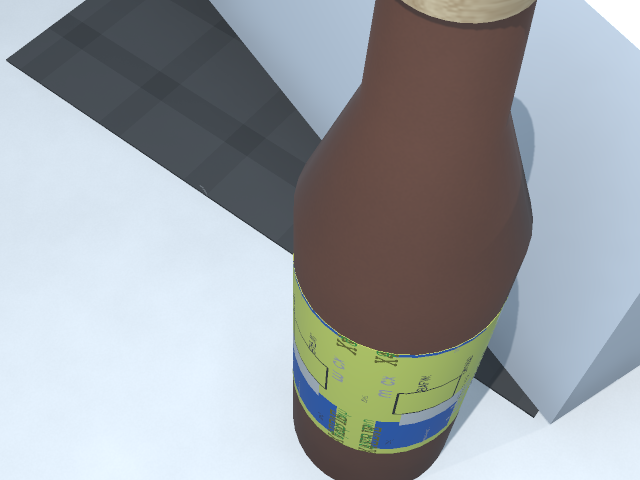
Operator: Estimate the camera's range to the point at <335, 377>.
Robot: roughly 25.0 centimetres
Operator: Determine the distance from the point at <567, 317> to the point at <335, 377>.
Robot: roughly 8.7 centimetres
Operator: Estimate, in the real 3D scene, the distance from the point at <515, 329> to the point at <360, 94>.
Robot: roughly 16.5 centimetres
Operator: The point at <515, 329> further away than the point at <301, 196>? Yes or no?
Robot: yes
